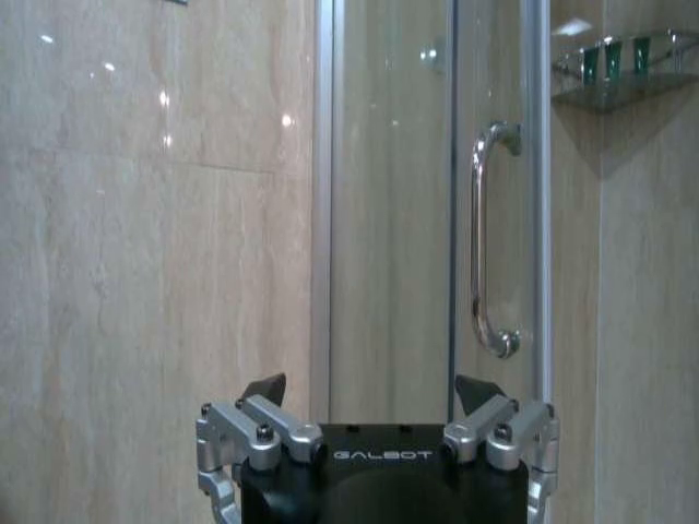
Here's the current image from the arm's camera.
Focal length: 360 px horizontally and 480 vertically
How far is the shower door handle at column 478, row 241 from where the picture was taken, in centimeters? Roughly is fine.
Roughly 31 centimeters
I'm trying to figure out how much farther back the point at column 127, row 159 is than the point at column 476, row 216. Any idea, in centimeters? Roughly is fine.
Roughly 28 centimeters
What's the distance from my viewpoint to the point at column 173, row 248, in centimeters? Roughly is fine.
Roughly 62 centimeters
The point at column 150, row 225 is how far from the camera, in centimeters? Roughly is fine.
Roughly 60 centimeters
